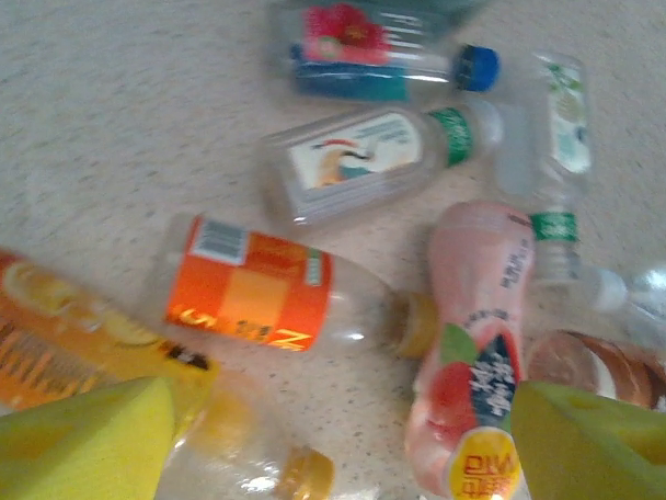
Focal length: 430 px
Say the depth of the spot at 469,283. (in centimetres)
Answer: 24.6 cm.
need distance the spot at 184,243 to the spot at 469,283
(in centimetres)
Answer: 15.7 cm.
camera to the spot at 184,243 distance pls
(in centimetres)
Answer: 20.1 cm.
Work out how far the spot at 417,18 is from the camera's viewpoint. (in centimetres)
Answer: 27.2 cm.
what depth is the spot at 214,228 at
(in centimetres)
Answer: 21.2 cm.
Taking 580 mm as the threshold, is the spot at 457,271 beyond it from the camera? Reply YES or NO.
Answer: NO.
